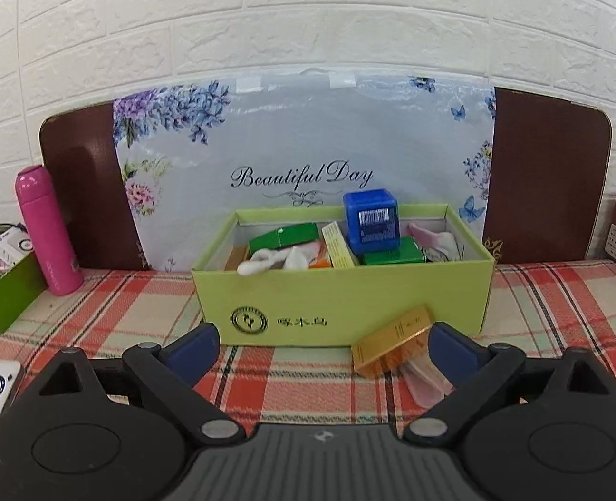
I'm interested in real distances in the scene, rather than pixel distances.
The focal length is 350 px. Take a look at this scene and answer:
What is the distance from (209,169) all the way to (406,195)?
0.25 meters

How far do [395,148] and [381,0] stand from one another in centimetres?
18.4

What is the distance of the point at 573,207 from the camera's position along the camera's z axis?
1.336ft

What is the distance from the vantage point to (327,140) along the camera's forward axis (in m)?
0.40

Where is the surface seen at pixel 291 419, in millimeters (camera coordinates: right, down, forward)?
(-15, 145, 279)

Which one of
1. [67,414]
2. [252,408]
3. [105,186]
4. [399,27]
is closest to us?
[67,414]

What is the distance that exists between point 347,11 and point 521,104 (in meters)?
0.24

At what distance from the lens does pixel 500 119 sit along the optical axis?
36.6 cm

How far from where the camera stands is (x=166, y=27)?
355mm

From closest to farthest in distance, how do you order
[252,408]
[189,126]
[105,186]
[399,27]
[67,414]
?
[67,414] < [252,408] < [399,27] < [189,126] < [105,186]

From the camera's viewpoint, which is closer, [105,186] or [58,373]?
[58,373]

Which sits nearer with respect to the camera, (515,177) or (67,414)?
(67,414)

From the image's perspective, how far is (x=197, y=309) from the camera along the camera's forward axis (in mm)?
411

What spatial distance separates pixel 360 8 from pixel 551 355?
446mm

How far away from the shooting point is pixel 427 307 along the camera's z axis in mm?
301

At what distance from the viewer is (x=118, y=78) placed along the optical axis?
1.270 ft

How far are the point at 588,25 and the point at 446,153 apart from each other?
30.9cm

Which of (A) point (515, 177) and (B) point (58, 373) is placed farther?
(A) point (515, 177)

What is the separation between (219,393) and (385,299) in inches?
6.96

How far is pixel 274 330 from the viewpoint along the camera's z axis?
335 mm

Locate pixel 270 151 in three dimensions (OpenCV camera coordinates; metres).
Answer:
(-0.045, -0.117, 0.407)

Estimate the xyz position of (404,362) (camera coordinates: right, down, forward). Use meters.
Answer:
(0.089, 0.105, 0.310)

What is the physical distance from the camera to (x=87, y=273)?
507mm
